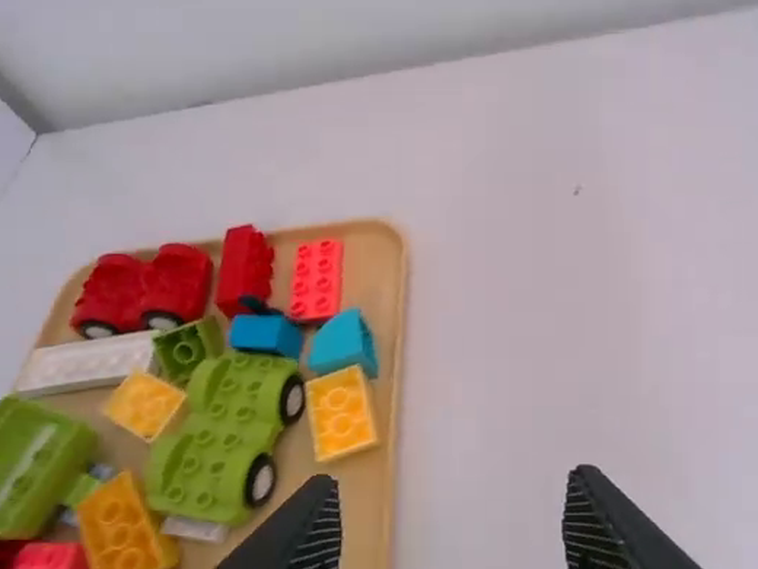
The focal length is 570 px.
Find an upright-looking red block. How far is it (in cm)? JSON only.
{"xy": [245, 266], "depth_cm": 36.7}
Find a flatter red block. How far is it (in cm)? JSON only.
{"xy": [317, 277], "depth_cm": 38.0}
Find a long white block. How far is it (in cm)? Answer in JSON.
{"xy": [89, 365], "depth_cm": 37.1}
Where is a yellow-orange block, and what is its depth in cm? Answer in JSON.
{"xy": [343, 413], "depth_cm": 30.7}
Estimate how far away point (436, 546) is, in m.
0.281
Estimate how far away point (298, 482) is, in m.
0.311
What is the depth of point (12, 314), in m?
0.439
